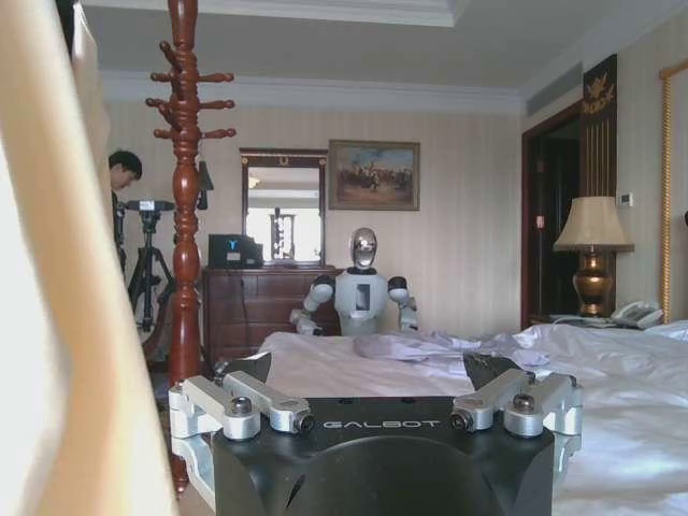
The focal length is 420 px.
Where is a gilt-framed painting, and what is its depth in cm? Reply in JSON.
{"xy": [373, 174], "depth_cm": 373.7}
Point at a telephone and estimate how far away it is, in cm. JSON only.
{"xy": [636, 314], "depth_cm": 222.7}
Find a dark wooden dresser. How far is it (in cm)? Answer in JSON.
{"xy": [242, 307], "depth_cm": 315.6}
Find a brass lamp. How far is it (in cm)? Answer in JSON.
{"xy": [591, 253], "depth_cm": 255.4}
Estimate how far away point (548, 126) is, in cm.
342.8
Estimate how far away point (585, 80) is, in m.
2.942
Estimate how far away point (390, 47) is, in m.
3.095
